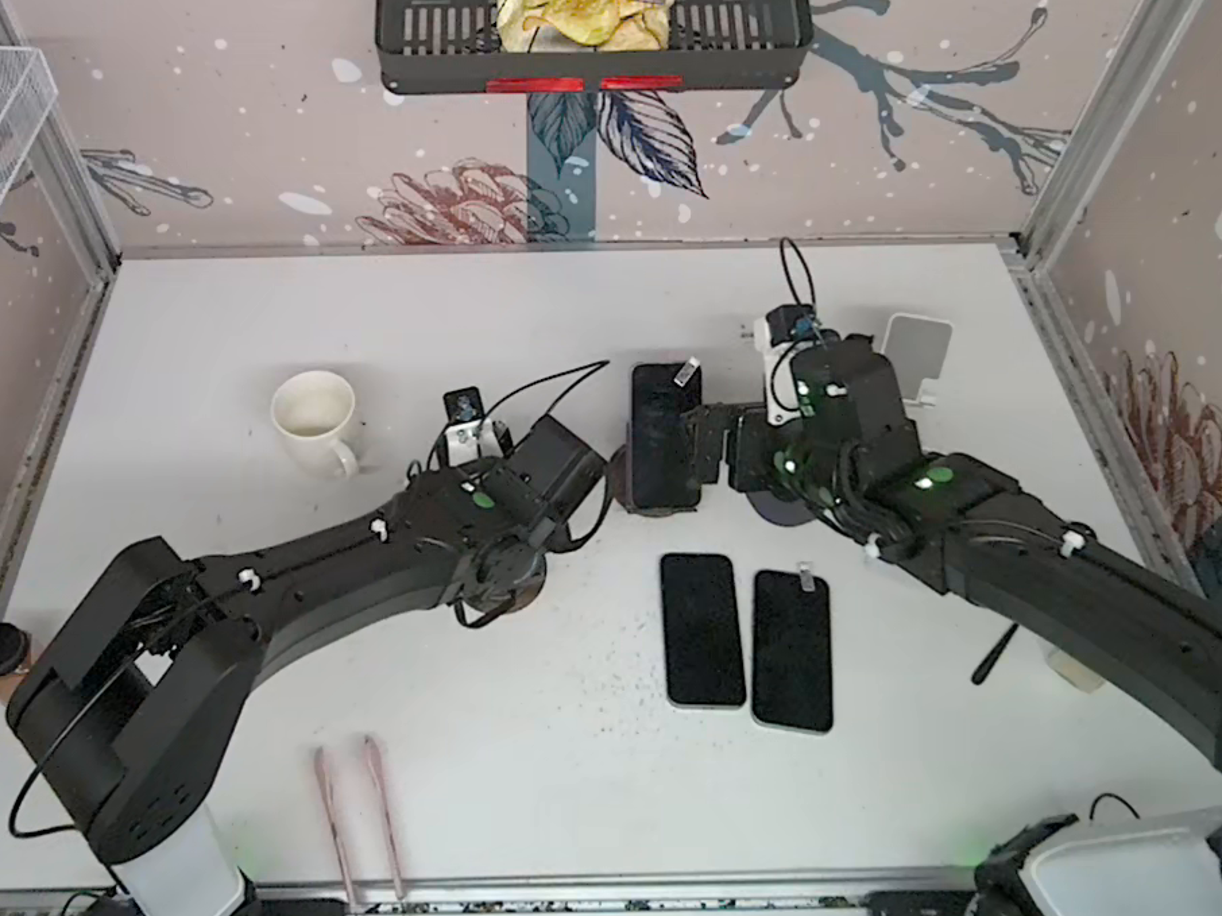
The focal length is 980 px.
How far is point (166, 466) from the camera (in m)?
1.035
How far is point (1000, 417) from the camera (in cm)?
106.9
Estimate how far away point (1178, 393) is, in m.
1.017
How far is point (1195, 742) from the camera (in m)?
0.477
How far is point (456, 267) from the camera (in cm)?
126.3
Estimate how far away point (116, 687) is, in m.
0.482
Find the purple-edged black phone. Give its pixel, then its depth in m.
(657, 386), 0.944 m
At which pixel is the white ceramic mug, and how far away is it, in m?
(310, 409), 1.004 m
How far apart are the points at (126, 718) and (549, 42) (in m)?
0.653
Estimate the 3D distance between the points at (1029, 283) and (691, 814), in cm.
80.3
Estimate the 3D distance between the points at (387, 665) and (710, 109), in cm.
70.4
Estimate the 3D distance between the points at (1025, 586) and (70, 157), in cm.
107.7
